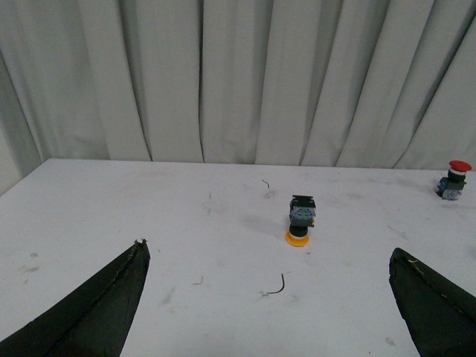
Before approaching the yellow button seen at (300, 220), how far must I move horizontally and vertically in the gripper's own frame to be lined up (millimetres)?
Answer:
In the gripper's own frame, pointing the fingers straight at the yellow button seen at (300, 220) calls for a shift of 84 mm to the right and 202 mm down.
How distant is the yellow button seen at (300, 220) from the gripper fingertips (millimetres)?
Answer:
The yellow button seen at (300, 220) is 354 mm away.
